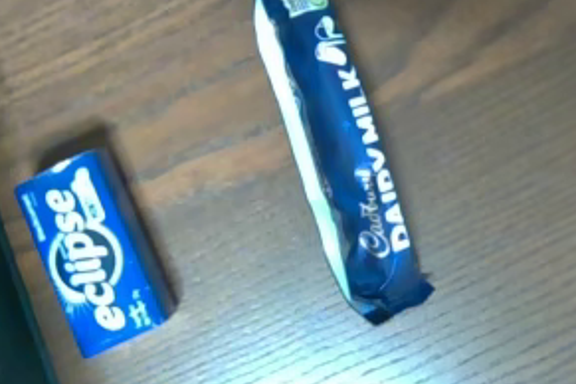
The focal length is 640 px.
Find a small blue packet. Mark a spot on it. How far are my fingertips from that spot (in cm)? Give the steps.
Where the fingertips would meet: pixel (287, 345), depth ≈ 9.5 cm
Small blue packet: pixel (331, 131), depth ≈ 25.0 cm
Ahead = object depth − fingertip depth = 25.0 − 9.5 = 15.5 cm
Right of the fingertips ≈ 1.7 cm
Down from the fingertips ≈ -2.6 cm
Straight-line distance = √(ahead² + right² + down²) = √(15.5² + 1.7² + (-2.6)²) = 15.8 cm
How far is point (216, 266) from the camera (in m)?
0.277
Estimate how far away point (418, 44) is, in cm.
27.3
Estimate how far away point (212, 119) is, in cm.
28.2
